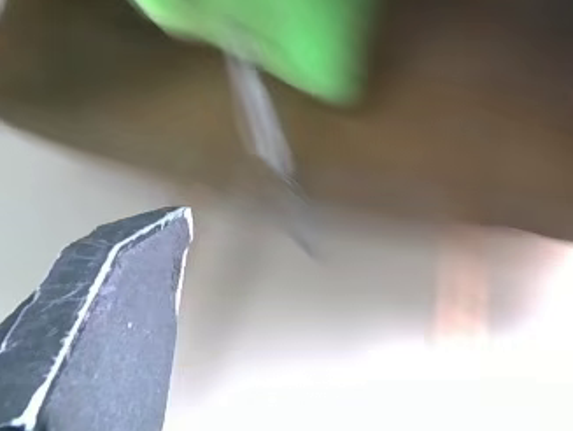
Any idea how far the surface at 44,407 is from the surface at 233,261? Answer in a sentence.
The distance is about 127 millimeters.
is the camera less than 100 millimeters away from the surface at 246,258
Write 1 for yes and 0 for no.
0
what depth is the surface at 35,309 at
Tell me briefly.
Somewhere near 74 millimeters.
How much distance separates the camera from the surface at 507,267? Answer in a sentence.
The surface at 507,267 sits about 180 millimeters away.
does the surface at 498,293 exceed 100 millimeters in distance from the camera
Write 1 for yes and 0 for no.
1
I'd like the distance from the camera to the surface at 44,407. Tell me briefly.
63 millimeters from the camera.
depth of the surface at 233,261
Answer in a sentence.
It's about 190 millimeters away.
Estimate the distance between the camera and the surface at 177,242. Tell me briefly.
102 millimeters from the camera.
